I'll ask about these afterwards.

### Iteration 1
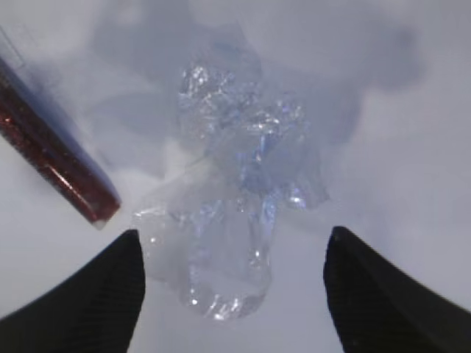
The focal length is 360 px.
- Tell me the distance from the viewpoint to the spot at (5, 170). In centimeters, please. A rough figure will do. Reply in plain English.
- The distance between the camera and the spot at (5, 170) comes out to 15 cm.
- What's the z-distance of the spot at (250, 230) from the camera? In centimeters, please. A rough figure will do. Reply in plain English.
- The distance from the camera to the spot at (250, 230) is 18 cm.
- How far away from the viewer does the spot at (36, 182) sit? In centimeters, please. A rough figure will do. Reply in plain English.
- The distance between the camera and the spot at (36, 182) comes out to 16 cm.

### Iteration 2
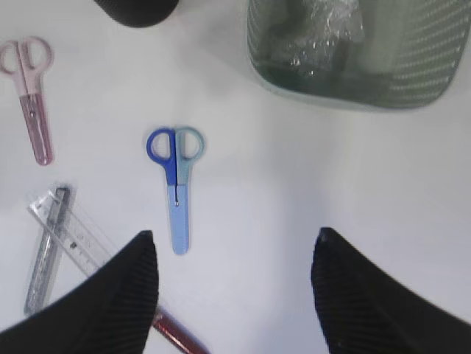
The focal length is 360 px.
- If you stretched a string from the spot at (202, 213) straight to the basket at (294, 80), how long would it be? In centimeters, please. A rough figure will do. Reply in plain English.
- The segment joining the spot at (202, 213) and the basket at (294, 80) has a length of 15 cm.

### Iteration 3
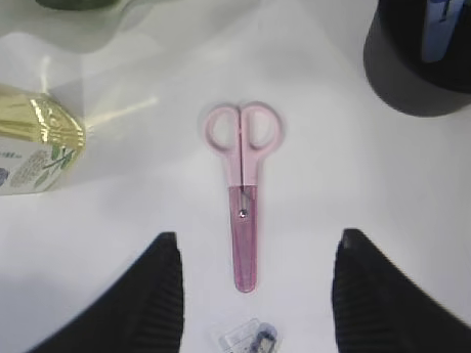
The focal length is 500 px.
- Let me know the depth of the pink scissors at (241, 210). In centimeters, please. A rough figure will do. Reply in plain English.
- The distance between the lens and the pink scissors at (241, 210) is 33 cm.
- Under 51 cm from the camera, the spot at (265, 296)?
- yes
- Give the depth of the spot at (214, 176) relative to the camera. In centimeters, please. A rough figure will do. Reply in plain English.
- The camera sees the spot at (214, 176) at a depth of 34 cm.
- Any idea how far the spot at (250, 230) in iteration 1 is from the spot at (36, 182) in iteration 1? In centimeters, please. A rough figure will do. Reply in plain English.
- The estimated distance from the spot at (36, 182) in iteration 1 to the spot at (250, 230) in iteration 1 is 10 cm.
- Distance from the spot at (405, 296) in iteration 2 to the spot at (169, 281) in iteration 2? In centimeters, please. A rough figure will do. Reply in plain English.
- The 3D distance between the spot at (169, 281) in iteration 2 and the spot at (405, 296) in iteration 2 comes to 30 cm.
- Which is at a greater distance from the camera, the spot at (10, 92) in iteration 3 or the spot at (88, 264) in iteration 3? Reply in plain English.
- Comparing the spot at (10, 92) in iteration 3 with the spot at (88, 264) in iteration 3, the object at greater depth is the spot at (88, 264) in iteration 3.
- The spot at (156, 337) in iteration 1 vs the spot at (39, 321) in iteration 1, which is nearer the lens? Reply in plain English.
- Depth-wise, of the spot at (156, 337) in iteration 1 and the spot at (39, 321) in iteration 1, the nearer is the spot at (39, 321) in iteration 1.
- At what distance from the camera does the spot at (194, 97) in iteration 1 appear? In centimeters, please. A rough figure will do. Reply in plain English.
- The distance from the camera to the spot at (194, 97) in iteration 1 is 15 cm.
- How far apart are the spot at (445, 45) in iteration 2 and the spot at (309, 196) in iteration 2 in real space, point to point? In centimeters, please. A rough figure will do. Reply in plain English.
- The real-world distance between the spot at (445, 45) in iteration 2 and the spot at (309, 196) in iteration 2 is approximately 16 cm.
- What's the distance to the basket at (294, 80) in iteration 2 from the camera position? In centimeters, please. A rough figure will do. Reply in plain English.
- The estimated depth of the basket at (294, 80) in iteration 2 from the camera is 34 cm.
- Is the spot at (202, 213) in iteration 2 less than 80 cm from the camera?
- yes
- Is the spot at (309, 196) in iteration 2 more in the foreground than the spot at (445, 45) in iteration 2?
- no
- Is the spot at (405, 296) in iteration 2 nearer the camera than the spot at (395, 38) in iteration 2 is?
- yes
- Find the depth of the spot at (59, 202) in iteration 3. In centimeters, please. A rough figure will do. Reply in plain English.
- The spot at (59, 202) in iteration 3 lies at roughly 36 cm from the camera.
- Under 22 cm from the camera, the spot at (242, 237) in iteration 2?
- no
